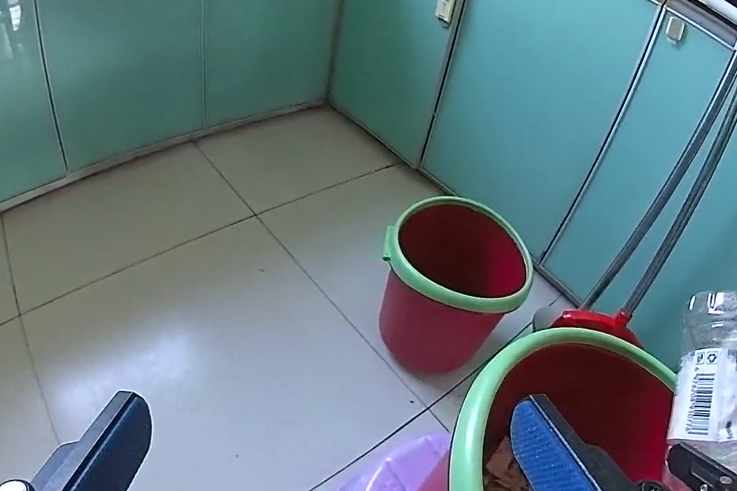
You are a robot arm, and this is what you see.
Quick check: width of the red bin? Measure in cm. For the red bin, the width is 30.9cm.
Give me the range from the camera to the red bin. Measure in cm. From the viewpoint of this photo, the red bin is 85.1cm away.
